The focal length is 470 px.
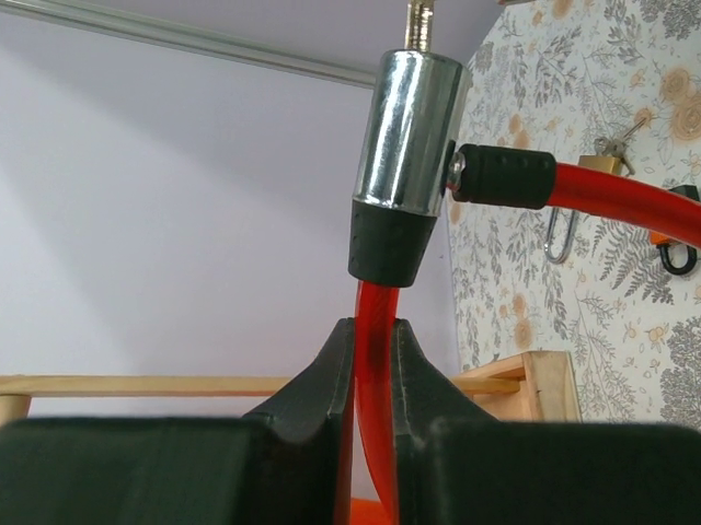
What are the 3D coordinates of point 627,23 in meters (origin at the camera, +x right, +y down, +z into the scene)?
(0.290, -0.251, 0.472)

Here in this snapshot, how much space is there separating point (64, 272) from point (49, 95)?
0.306m

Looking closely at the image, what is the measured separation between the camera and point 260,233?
0.785 metres

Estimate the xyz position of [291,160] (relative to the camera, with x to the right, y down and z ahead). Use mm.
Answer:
(-103, -182, 849)

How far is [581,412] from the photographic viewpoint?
1.596 ft

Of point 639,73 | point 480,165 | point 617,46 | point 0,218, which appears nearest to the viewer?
point 480,165

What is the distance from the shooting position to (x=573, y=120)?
0.541m

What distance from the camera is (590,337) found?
483 millimetres

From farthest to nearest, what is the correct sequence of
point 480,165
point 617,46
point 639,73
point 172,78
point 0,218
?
point 172,78, point 0,218, point 617,46, point 639,73, point 480,165

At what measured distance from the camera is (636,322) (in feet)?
1.401

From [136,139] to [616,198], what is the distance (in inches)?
31.80

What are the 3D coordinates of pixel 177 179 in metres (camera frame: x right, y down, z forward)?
(-0.278, -0.134, 0.784)

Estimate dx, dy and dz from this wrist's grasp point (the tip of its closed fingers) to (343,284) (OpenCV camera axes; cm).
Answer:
(-1.8, 1.7, 63.7)

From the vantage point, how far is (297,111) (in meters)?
0.891

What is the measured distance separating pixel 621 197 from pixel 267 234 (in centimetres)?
69.3

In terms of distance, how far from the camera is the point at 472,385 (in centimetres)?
60.0

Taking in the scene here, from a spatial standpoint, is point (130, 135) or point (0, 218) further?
point (130, 135)

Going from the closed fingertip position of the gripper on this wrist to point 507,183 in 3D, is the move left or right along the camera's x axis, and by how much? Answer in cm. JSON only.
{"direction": "right", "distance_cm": 3.3}

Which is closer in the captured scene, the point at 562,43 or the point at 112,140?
the point at 562,43

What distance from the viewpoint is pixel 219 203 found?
786 mm

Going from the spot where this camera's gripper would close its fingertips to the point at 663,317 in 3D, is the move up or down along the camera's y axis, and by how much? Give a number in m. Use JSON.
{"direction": "down", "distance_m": 0.029}

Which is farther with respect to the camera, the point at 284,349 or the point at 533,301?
the point at 284,349

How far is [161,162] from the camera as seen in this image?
0.787m

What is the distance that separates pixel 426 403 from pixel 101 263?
731mm

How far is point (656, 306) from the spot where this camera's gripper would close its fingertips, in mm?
375

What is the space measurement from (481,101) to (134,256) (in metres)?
0.599

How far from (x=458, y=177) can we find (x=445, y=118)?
0.051 ft
